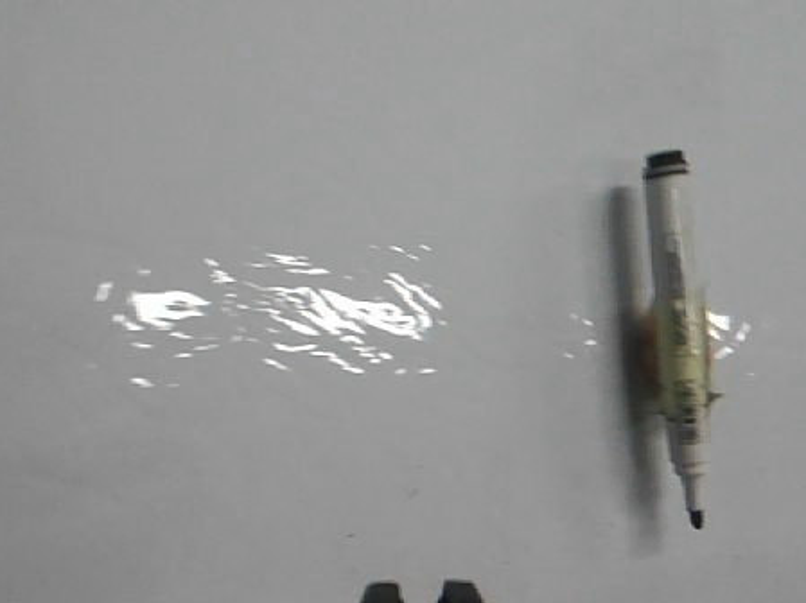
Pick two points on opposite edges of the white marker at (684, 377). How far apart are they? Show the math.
Actual size ≈ 13.4 cm
Edge pixels: (668, 151), (696, 527)
Size in the image = √((696 − 668)² + (527 − 151)²) = 377 px
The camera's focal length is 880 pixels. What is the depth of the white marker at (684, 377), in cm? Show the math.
Distance from the camera = focal length × actual size ÷ size in the image = 880 × 13.4 ÷ 377 = 31.3 cm
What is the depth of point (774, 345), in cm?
35.5
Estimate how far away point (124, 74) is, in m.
0.257
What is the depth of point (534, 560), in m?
0.321
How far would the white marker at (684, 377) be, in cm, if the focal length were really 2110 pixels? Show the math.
Distance from the camera = focal length × actual size ÷ size in the image = 2110 × 13.4 ÷ 377 = 75.0 cm
